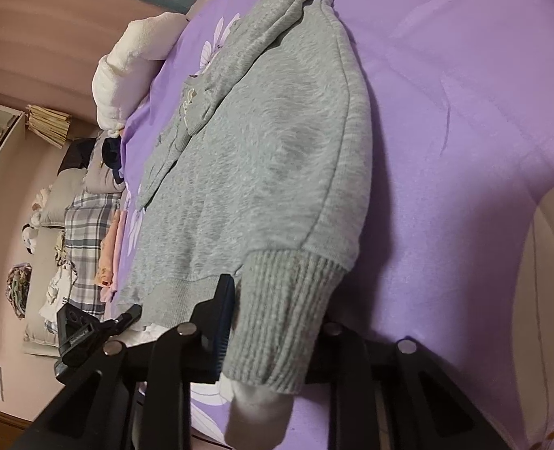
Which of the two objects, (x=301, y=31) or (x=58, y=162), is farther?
(x=58, y=162)

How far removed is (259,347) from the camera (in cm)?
6.9

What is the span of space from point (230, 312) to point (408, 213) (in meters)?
0.077

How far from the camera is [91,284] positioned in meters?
0.796

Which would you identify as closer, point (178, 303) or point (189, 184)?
point (178, 303)

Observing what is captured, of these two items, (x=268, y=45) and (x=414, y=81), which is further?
(x=268, y=45)

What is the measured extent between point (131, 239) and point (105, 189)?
69.8 centimetres

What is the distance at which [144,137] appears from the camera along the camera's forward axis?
2.148 ft

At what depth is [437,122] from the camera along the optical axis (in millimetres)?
74

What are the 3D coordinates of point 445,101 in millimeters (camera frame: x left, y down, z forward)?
(-65, -46, 70)

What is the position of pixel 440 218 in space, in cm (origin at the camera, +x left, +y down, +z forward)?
(-5.6, -0.2, 7.1)

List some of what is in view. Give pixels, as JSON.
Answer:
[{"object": "sweater", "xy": [268, 165]}]

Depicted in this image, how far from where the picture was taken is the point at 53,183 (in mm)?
1203

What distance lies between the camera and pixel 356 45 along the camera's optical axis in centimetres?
11.1

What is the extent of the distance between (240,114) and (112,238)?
0.679 meters

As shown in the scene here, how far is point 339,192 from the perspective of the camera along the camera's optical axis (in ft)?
0.284

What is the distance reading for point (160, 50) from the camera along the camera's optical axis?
1.587 feet

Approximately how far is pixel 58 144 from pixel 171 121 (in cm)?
174.5
